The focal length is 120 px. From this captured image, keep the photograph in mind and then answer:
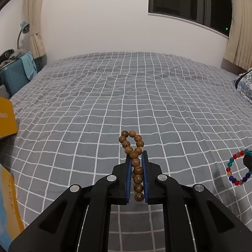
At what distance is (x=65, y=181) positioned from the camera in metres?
0.191

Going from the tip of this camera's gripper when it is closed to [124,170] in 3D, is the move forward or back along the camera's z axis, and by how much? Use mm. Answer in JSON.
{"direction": "back", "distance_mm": 42}

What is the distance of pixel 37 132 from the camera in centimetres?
29.5

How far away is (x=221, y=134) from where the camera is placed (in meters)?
0.282

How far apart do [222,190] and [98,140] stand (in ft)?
1.000

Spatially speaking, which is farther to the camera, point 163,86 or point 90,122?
point 163,86

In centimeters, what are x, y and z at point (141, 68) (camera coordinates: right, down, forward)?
(8.7, -35.2, 66.7)

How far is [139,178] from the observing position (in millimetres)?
97

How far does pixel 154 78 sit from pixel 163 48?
460mm

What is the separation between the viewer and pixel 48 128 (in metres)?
0.307

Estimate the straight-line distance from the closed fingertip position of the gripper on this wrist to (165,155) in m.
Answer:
0.134

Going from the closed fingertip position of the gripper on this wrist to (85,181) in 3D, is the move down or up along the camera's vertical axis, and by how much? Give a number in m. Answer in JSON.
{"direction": "down", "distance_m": 0.066}

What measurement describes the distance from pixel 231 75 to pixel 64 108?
124.7cm

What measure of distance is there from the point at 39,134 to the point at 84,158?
187 mm

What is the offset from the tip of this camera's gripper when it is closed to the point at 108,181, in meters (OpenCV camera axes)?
(-0.023, 0.000, -0.058)

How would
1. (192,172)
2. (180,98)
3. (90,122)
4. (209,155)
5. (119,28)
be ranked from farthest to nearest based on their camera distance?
1. (119,28)
2. (180,98)
3. (90,122)
4. (209,155)
5. (192,172)

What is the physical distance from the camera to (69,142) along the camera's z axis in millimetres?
264

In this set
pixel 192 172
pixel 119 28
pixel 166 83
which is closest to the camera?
pixel 192 172

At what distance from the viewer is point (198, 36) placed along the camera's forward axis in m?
0.659

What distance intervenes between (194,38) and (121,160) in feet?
3.600

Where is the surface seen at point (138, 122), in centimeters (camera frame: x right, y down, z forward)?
(3.5, -0.9, 32.8)

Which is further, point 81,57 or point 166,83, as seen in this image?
point 81,57

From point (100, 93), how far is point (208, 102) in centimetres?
47.4

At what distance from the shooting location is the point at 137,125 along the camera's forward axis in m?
0.318

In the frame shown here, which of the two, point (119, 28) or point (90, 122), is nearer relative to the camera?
point (90, 122)

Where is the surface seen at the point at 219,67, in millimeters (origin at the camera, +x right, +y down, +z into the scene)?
(910, -599, 808)

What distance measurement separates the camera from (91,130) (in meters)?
0.303
